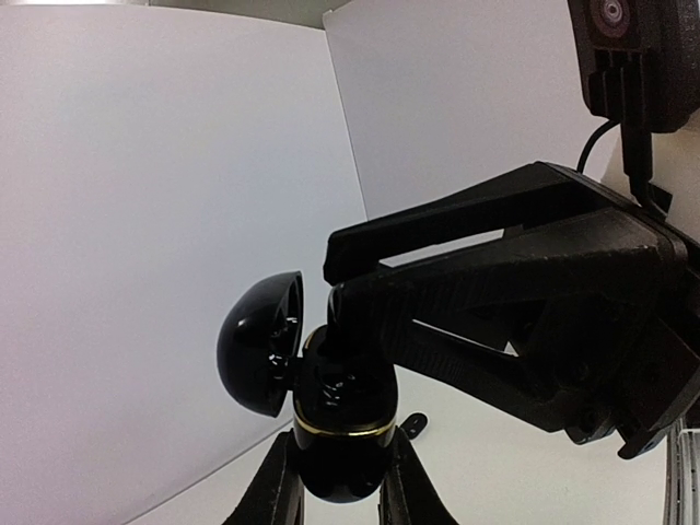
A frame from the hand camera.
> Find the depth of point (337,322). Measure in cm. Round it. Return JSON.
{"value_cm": 9}
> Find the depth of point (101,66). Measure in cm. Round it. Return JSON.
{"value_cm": 49}
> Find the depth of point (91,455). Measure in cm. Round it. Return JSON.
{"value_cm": 45}
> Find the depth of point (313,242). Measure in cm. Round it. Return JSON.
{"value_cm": 86}
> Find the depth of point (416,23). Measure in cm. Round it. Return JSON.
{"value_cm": 76}
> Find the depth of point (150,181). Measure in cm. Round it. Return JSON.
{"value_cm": 57}
